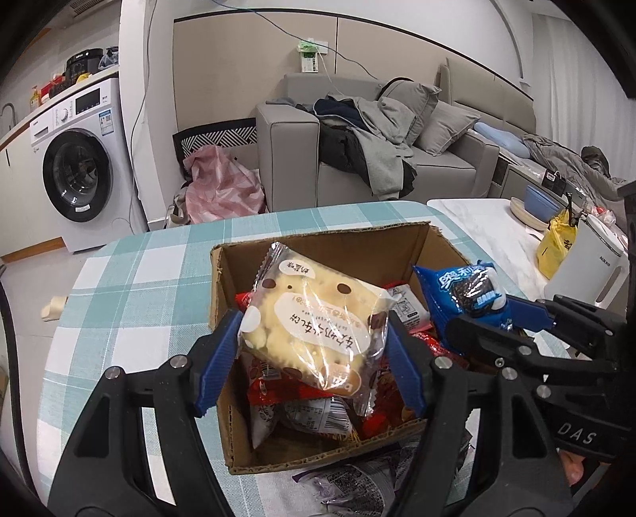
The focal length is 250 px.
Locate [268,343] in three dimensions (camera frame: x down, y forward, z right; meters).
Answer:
(0.044, 0.105, -0.020)

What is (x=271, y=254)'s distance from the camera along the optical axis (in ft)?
0.47

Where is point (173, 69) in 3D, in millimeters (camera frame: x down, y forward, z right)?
(-1125, 1047, -874)

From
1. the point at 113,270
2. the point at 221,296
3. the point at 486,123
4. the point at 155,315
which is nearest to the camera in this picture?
the point at 221,296

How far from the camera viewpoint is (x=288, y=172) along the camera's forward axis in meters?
0.93

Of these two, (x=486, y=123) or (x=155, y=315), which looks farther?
(x=486, y=123)

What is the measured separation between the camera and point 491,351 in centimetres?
8.7

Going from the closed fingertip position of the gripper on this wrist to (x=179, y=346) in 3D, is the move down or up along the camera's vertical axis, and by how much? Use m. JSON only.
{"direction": "down", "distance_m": 0.070}

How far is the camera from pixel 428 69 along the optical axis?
1441mm

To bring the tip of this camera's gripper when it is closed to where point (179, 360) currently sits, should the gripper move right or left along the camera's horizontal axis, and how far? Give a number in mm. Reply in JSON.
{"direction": "left", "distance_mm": 46}

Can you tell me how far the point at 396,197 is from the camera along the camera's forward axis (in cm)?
98.0

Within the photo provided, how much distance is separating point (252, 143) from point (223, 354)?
5.374ft

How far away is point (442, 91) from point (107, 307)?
2.35 meters

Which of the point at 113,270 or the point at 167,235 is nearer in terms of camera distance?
the point at 113,270

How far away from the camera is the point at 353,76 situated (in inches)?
52.43

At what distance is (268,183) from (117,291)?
863mm

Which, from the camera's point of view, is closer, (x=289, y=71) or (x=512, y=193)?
(x=512, y=193)

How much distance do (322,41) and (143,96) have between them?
1170mm

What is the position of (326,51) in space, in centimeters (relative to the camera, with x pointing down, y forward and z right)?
(-130.5, 123.3, 10.2)

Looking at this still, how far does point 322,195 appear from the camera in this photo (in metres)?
1.03

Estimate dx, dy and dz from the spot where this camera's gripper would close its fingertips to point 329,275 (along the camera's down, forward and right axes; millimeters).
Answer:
(-20, 0, 10)

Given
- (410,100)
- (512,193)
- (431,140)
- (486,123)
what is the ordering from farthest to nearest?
(486,123)
(431,140)
(410,100)
(512,193)

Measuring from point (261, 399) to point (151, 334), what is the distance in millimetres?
180

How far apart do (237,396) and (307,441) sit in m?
0.07

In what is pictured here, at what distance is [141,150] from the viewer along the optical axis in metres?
0.87

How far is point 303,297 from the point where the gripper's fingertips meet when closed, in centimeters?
1.4

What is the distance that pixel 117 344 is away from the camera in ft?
0.66
